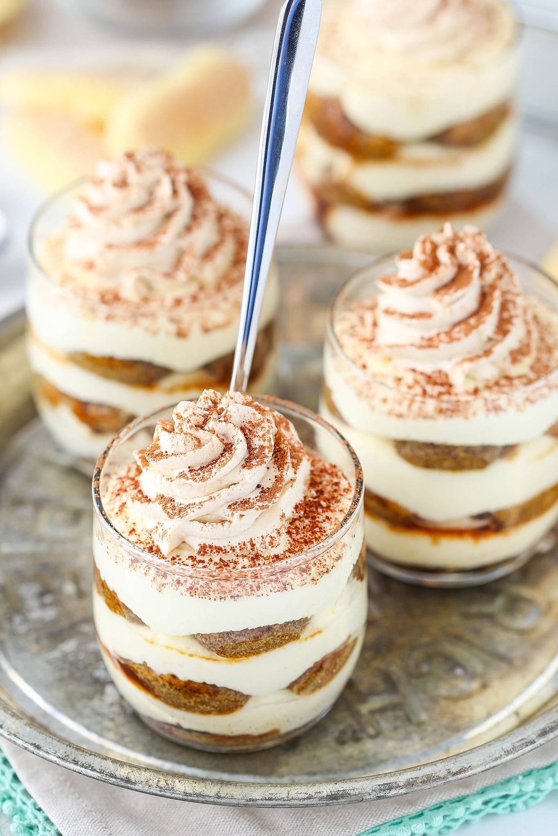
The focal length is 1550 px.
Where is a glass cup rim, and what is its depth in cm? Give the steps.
Location: (247, 571)
Edge pixels: (94, 508), (362, 491)
Apparent size = √((362 - 94)² + (508 - 491)²) = 269 px
Real size ≈ 6.8 cm
Distance from the camera = focal length × real size / apparent size = 1550 × 6.8 / 269 = 39.2 cm
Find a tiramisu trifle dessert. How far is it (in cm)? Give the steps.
Location: (229, 570)
Edge pixels: (229, 392), (232, 748)
Apparent size = √((232 - 229)² + (748 - 392)²) = 356 px
Real size ≈ 9.1 cm
Distance from the camera = focal length × real size / apparent size = 1550 × 9.1 / 356 = 39.6 cm
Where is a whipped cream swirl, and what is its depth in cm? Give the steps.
Location: (148, 228)
Edge pixels: (68, 220), (243, 233)
Apparent size = √((243 - 68)² + (233 - 220)²) = 175 px
Real size ≈ 5.7 cm
Distance from the camera = focal length × real size / apparent size = 1550 × 5.7 / 175 = 50.5 cm
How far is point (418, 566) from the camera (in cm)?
47.3
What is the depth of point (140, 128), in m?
0.657
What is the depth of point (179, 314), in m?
0.478
